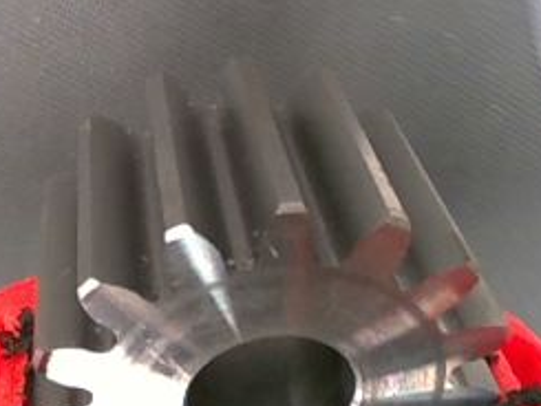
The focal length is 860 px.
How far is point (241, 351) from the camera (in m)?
0.08
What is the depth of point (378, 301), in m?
0.07
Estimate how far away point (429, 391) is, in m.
0.08
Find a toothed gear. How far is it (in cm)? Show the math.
Pixel: (266, 314)
Edge pixels: (43, 292), (501, 316)
Apparent span = sqrt((501 - 43)^2 + (316 - 292)^2) = 459 px
Real span ≈ 4.0 cm
Depth = focal length * real span / apparent span = 860 * 4.0 / 459 = 7.5 cm
